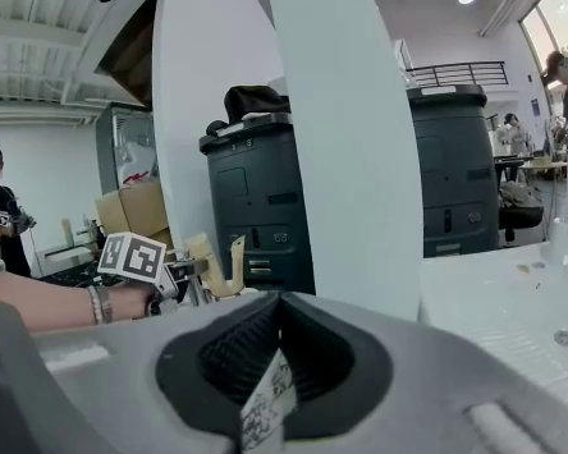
Q: Which one is closer to the lens, the spot at pixel (174, 302) or the spot at pixel (142, 92), in this image?
A: I'd say the spot at pixel (174, 302).
Q: Could you estimate how much farther the spot at pixel (422, 125) is from the camera than the spot at pixel (311, 24), in m?
A: It's 0.307 m farther away.
Q: Which one's further back, the spot at pixel (291, 148) or the spot at pixel (196, 274)?
A: My answer is the spot at pixel (291, 148).
Q: Estimate the distance between the camera and the spot at pixel (131, 311). In m, please.
A: 0.247 m.
Q: In three-dimensional space, how far apart are the spot at pixel (422, 125) and the spot at pixel (291, 148), in m?
A: 0.511 m
